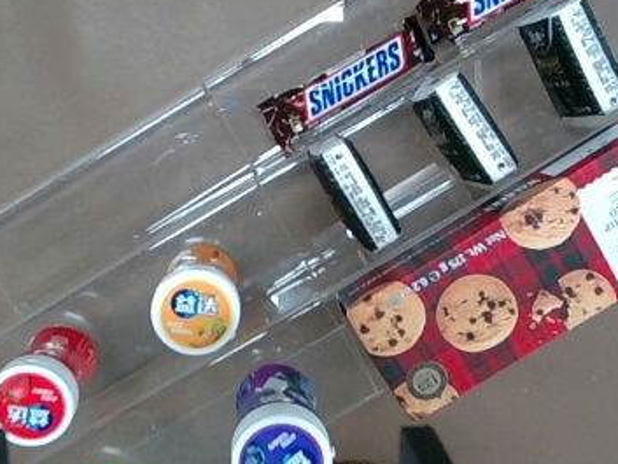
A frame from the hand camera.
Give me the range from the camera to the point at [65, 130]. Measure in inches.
21.7 inches.

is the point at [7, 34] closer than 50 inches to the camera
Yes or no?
Yes.

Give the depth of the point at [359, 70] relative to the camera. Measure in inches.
17.6 inches.

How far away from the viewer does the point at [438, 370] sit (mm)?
435 millimeters.

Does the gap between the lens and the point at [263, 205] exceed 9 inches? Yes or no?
Yes.

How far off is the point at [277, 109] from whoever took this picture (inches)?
17.9 inches.

